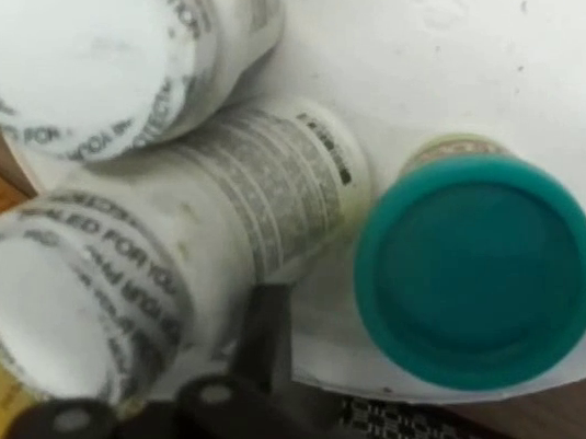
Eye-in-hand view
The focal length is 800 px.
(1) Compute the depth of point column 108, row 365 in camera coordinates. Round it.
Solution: roughly 0.13m
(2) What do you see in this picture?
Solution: I see white containers with printed wrapping around their tops, next to a container with a round teal lid, on a white surface.
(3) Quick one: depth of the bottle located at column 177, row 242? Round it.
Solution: roughly 0.14m
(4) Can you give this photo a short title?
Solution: Containers on a White Surface
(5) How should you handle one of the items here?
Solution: Grip the white bottle lying on its side gently around its body so it doesn't roll away.
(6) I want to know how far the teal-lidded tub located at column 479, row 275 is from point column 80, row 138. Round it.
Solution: roughly 0.08m
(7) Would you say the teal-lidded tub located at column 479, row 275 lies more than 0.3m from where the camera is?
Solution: no
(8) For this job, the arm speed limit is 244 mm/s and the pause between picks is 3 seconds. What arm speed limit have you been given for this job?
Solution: The arm speed limit is 244 mm/s.
